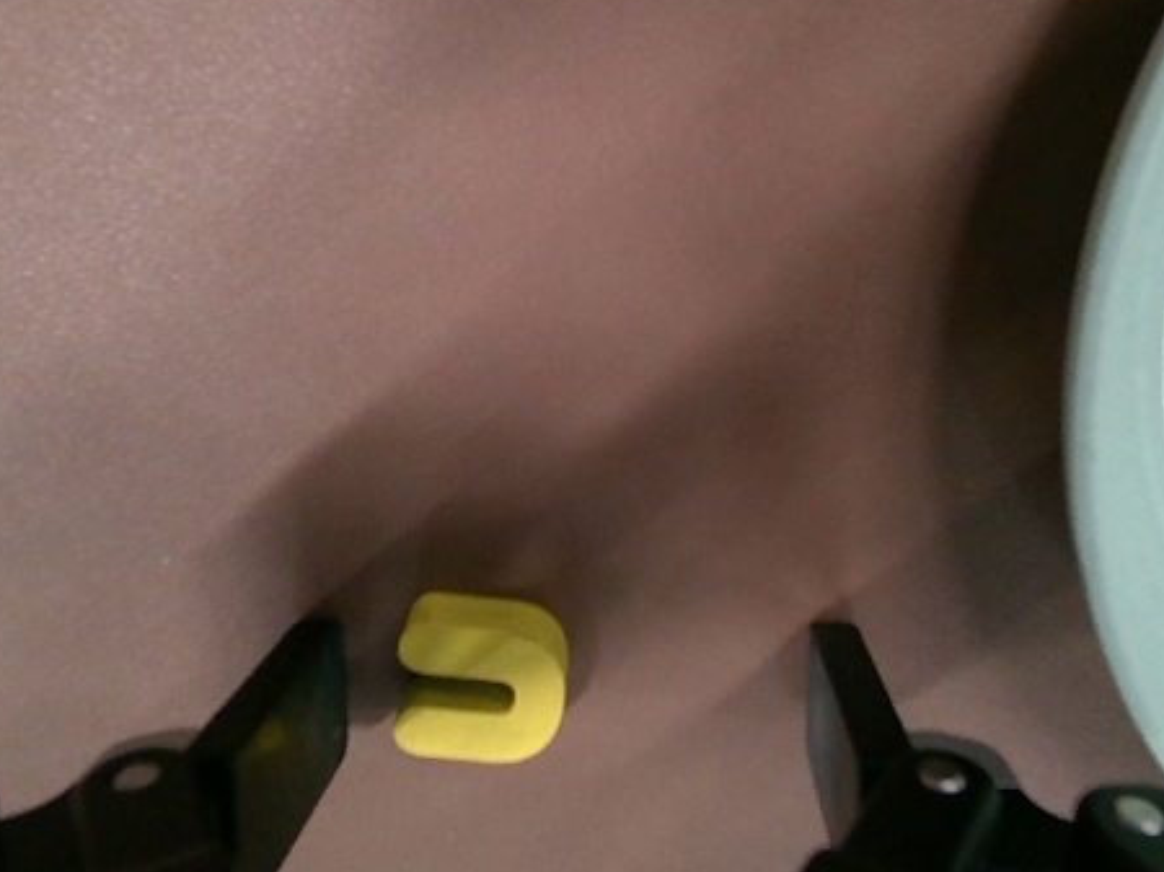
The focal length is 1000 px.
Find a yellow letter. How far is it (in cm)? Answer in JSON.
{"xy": [485, 661], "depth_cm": 14.1}
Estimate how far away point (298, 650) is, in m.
0.141
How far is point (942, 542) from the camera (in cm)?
14.6
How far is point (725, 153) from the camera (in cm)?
12.8
